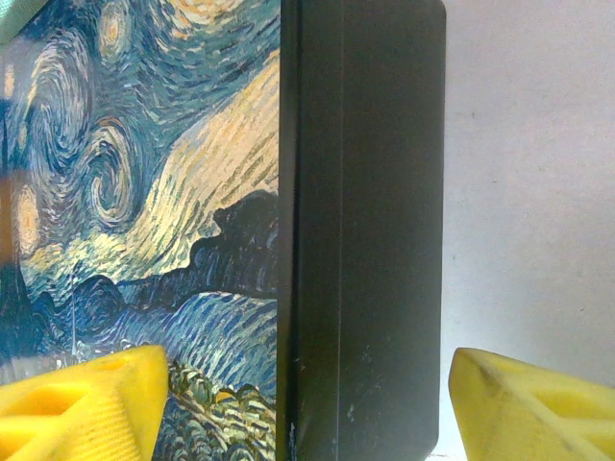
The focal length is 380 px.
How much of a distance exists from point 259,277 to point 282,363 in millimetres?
17

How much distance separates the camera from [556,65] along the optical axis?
0.374ft

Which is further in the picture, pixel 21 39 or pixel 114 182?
pixel 21 39

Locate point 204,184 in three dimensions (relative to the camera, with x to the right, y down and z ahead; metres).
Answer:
(-0.023, -0.010, 0.086)

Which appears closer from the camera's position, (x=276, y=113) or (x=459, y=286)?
(x=276, y=113)

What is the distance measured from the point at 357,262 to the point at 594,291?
0.078 m

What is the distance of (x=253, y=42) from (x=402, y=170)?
0.160 ft

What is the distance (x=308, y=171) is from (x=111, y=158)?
0.242ft

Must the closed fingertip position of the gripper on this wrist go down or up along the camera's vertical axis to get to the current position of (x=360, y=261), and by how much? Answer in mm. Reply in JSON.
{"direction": "up", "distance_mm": 27}

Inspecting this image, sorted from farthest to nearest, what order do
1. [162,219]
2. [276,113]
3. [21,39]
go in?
[21,39] > [162,219] > [276,113]

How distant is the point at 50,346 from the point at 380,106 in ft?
0.504

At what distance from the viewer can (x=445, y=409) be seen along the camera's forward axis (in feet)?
0.445

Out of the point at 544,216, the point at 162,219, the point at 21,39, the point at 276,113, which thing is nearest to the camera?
the point at 276,113

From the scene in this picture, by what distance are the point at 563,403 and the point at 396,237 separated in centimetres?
4.9

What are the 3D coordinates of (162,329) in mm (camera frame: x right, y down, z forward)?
(-36, 26, 97)

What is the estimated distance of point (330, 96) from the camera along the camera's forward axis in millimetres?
74

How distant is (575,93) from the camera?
111mm

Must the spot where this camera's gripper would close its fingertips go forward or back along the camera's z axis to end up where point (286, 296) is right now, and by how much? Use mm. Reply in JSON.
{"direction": "back", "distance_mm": 25}

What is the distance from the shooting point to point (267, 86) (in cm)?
7.7

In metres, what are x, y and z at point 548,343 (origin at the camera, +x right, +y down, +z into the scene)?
(0.076, 0.036, 0.116)

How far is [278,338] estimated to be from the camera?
0.070 m

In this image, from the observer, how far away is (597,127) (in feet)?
0.354

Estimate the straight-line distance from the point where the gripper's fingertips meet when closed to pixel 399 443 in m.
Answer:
0.038

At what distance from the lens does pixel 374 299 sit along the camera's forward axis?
0.293ft

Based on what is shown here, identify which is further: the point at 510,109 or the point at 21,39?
the point at 21,39

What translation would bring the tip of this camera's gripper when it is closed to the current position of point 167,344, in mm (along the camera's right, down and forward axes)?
(-37, -5, 2)

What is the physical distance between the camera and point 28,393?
0.226ft
